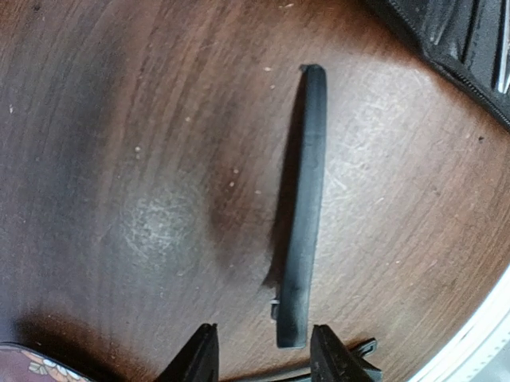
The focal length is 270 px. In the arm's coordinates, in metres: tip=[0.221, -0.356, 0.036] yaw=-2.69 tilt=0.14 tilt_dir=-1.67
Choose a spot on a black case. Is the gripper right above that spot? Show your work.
Black case: at (460, 36)
Going straight down, the gripper lands at: (260, 293)
Offset right in the image ≈ 0.088 m
Offset up in the image ≈ 0.123 m
Image right, in the arm's axes = (cos(yaw), sin(yaw)) = (cos(-2.69), sin(-2.69)) = (-0.900, -0.436)
Image up, in the arm's axes = (-sin(yaw), cos(yaw)) = (0.436, -0.900)
Move = offset right × image right + offset up × image up = 0.088 × (-0.900, -0.436) + 0.123 × (0.436, -0.900) = (-0.026, -0.149) m
Target = tip + move = (0.221, -0.356) + (-0.026, -0.149) = (0.195, -0.505) m
Length of the move = √((-0.026)² + (-0.149)²) = 0.151 m
Lined up (within 0.02 m)? 0.151 ≥ 0.02, so no
